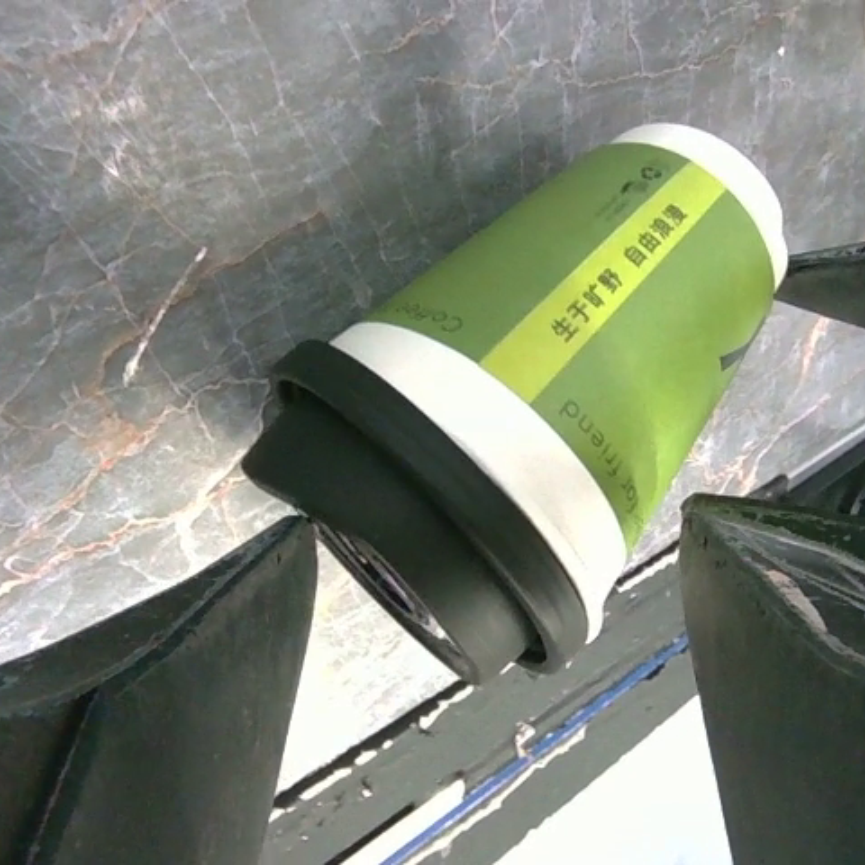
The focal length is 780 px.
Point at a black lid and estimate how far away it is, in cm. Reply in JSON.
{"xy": [426, 530], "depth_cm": 12.9}
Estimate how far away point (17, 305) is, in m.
0.146
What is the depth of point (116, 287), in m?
0.156
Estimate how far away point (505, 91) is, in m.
0.197
